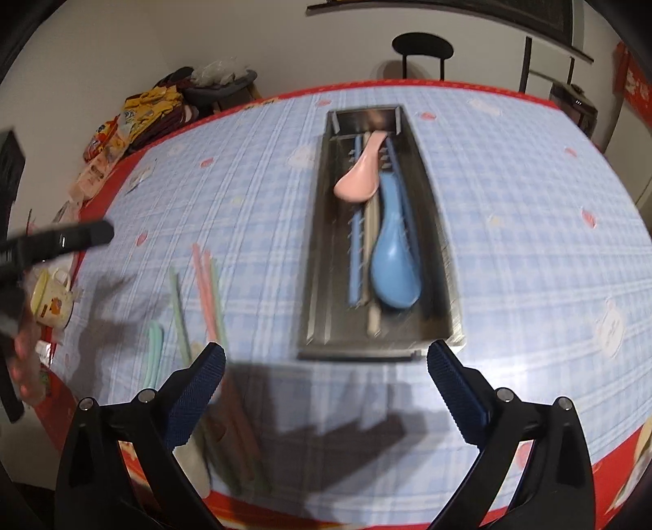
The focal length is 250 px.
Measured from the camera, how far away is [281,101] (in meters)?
0.414

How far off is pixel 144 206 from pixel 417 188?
42.5 cm

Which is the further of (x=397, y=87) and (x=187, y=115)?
(x=187, y=115)

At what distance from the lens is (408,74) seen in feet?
2.826

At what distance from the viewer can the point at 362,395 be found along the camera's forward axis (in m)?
0.157

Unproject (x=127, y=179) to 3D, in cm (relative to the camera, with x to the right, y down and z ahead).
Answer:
(-49.0, -23.0, 44.9)

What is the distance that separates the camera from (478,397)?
0.204ft

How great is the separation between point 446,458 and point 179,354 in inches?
9.49

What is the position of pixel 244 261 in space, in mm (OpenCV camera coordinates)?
(-77, -10, 234)

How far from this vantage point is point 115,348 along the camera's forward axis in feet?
0.725

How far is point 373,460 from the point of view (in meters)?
0.132

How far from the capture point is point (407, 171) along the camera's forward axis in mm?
239

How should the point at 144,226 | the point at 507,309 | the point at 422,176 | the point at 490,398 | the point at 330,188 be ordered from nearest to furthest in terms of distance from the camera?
the point at 490,398 → the point at 507,309 → the point at 422,176 → the point at 330,188 → the point at 144,226

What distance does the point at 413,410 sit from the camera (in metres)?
0.144

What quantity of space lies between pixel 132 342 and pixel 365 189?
30.3 centimetres

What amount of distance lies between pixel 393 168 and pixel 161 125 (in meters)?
0.810

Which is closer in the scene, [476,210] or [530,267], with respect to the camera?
[530,267]

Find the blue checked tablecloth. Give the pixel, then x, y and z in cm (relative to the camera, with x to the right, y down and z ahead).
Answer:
(529,244), at (19.3, -2.5, 17.6)

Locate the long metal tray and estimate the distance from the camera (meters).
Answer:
[431, 228], 0.171 meters
